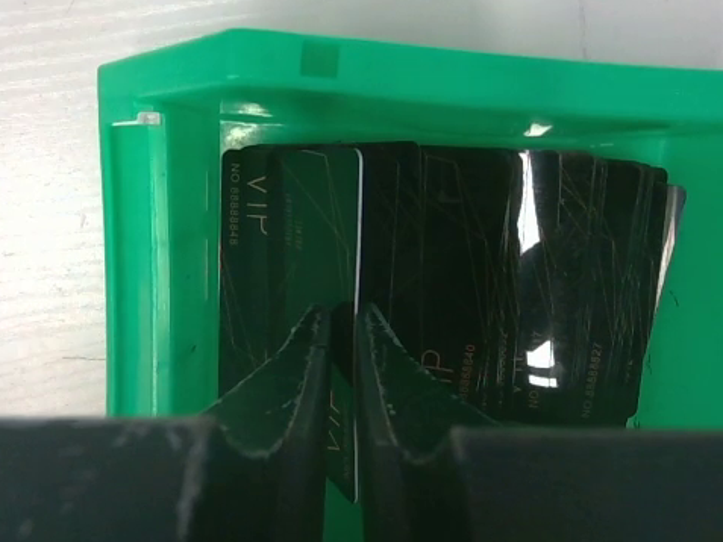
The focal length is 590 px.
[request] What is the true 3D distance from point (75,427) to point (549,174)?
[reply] ~16.6 centimetres
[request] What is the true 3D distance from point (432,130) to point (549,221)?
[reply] ~4.6 centimetres
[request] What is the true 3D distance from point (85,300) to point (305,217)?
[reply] ~7.8 centimetres
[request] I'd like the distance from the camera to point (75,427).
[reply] ~3.4 centimetres
